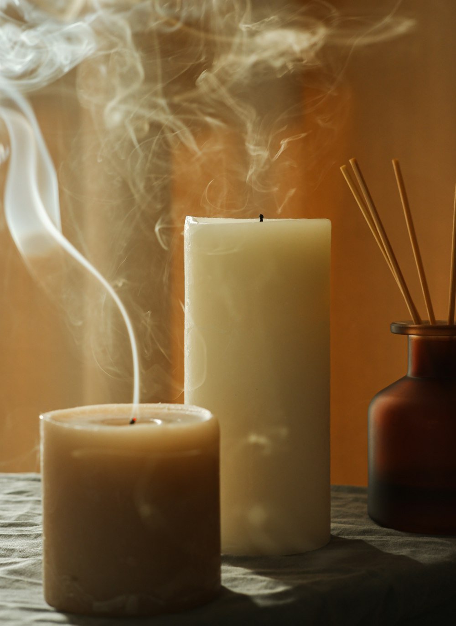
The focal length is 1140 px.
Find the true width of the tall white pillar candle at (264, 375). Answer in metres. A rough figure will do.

0.07

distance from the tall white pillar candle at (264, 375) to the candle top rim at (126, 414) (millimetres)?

73

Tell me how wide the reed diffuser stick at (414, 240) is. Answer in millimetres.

3

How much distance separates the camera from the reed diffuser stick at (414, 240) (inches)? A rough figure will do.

23

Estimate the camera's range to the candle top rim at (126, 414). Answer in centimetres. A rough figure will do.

51

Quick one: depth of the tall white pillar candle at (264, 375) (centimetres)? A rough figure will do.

54

